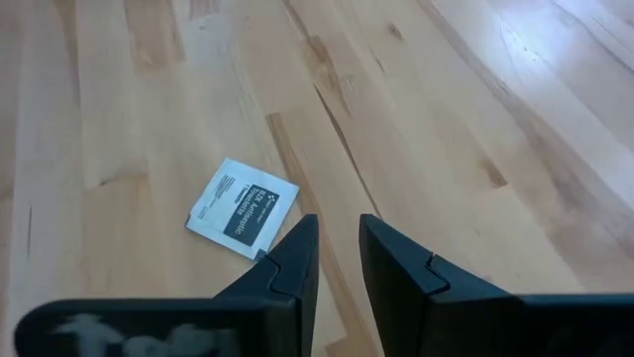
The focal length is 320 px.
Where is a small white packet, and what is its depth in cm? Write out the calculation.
Location: (241, 208)
Opposite edges: (223, 244), (259, 171)
Apparent size = sqrt((259 - 223)^2 + (244 - 171)^2) = 81 px
Real size ≈ 5.2 cm
Distance = focal length * real size / apparent size = 320 * 5.2 / 81 = 20.5 cm
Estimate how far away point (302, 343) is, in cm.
6.7
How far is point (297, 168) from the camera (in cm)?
21.7
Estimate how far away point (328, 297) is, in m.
0.180
